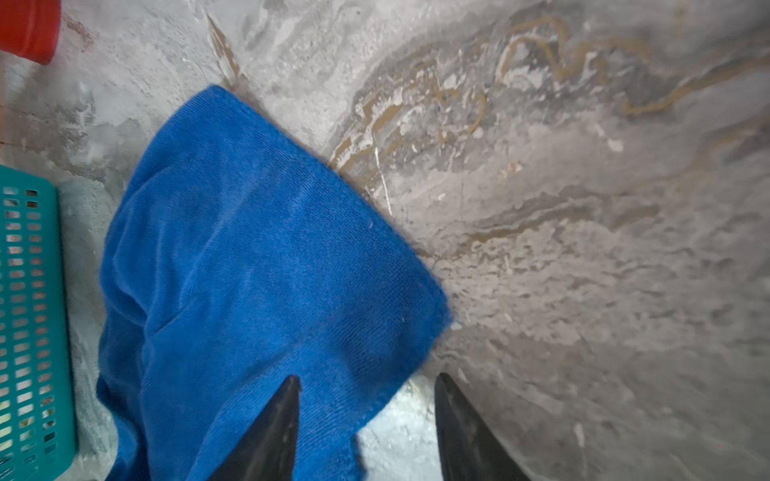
camera range to the cloth @ 263,281	13.5 centimeters
L/R offset to the cloth @ 263,281	Left 5.1 centimeters
